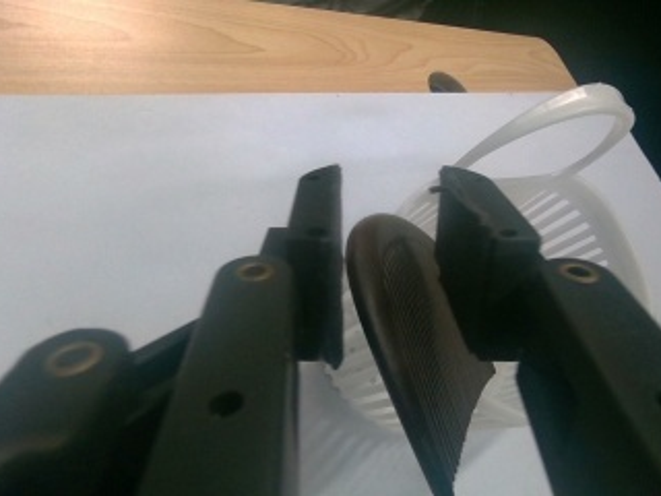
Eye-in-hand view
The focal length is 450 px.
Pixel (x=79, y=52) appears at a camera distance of 9.8 in.
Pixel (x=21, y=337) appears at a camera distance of 6.6 in.
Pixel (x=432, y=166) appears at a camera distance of 12.2 in.
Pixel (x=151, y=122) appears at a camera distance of 9.0 in.
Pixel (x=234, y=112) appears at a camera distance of 10.0 in.
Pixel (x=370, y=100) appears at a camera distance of 12.2 in.
